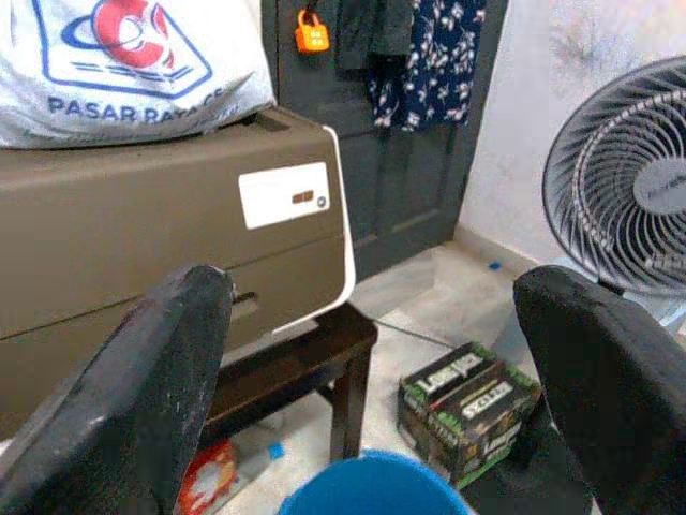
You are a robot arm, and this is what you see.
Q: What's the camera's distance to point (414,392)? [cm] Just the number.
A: 85.0
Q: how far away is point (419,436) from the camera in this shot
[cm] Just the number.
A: 86.0
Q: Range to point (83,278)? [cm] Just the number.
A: 33.0
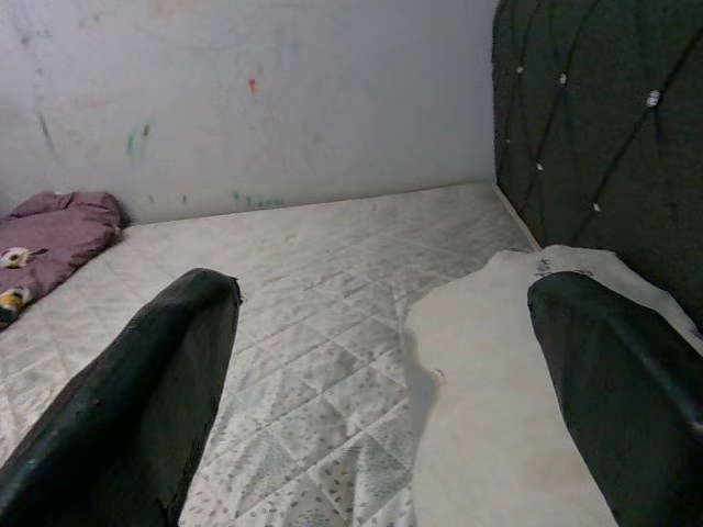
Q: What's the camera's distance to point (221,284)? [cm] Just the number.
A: 9.1
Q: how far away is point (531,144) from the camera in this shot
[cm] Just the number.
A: 92.6
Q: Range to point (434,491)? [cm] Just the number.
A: 39.2
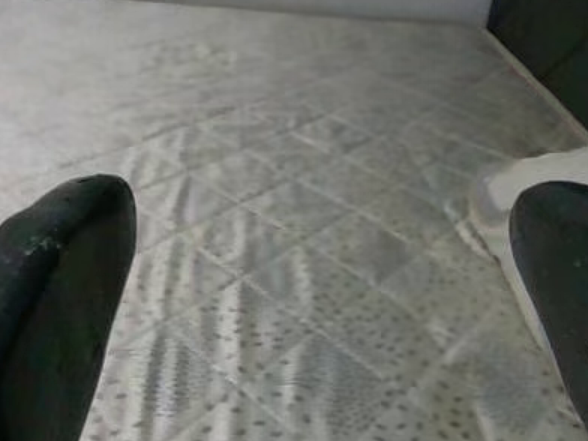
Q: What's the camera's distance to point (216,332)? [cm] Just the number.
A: 56.7
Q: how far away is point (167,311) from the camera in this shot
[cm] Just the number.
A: 58.1
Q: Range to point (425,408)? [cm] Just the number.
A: 52.7
